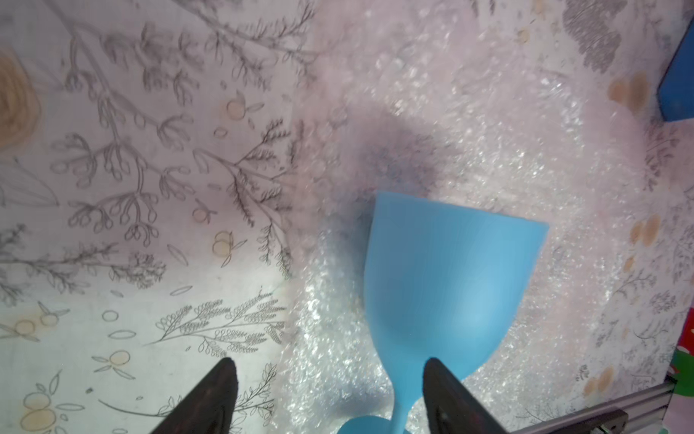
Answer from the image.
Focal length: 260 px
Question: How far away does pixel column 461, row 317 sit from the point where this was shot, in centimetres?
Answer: Estimated at 12 cm.

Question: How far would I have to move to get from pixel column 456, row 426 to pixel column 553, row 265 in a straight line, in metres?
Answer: ~0.27 m

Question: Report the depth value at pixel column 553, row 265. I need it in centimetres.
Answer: I'd say 28 cm.

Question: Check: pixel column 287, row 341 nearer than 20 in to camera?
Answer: yes

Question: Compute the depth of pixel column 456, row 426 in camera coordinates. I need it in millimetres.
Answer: About 71 mm from the camera.

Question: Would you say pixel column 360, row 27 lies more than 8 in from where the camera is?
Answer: no

